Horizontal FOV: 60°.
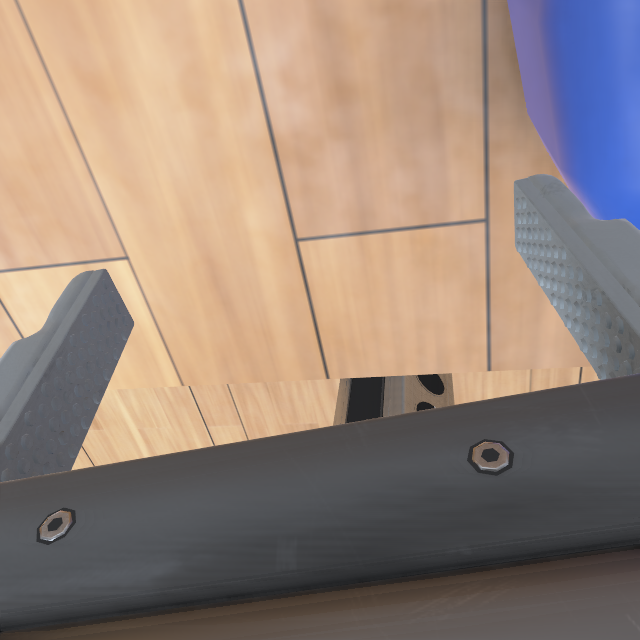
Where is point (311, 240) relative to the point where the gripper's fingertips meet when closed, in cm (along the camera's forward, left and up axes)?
(20.3, 0.3, 3.4)

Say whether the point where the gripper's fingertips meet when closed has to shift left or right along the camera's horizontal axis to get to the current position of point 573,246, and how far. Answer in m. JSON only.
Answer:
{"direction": "right", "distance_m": 0.054}

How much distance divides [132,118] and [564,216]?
10.96 inches

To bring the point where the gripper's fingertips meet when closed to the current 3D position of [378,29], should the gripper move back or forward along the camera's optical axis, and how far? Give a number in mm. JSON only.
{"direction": "forward", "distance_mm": 127}

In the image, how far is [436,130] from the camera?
0.997 ft

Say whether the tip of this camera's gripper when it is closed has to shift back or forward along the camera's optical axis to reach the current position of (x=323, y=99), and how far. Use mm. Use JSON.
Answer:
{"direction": "forward", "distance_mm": 151}

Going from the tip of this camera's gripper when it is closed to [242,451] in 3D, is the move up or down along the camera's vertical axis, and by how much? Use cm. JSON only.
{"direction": "down", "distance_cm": 3.4}

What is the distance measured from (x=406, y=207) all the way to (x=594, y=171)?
16.1 cm

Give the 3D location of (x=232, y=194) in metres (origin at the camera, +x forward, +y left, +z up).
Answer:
(0.343, 0.055, 0.078)

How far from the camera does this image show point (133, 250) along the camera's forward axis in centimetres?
37.8

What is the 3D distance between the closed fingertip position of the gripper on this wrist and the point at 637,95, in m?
0.102

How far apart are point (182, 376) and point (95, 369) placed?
313mm

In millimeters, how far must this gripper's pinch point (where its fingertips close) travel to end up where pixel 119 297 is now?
56

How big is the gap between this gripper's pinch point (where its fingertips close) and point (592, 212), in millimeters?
113

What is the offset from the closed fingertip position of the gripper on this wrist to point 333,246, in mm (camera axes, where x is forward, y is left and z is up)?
(203, -12, 30)

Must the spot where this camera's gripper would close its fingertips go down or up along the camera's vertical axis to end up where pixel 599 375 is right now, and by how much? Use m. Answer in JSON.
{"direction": "down", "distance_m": 0.028}

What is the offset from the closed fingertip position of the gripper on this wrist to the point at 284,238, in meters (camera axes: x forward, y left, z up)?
(0.205, 0.020, 0.035)

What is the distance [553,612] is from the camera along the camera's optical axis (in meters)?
0.045

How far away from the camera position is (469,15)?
0.270 metres

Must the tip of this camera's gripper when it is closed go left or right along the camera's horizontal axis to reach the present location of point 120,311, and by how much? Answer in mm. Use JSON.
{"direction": "left", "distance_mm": 53}
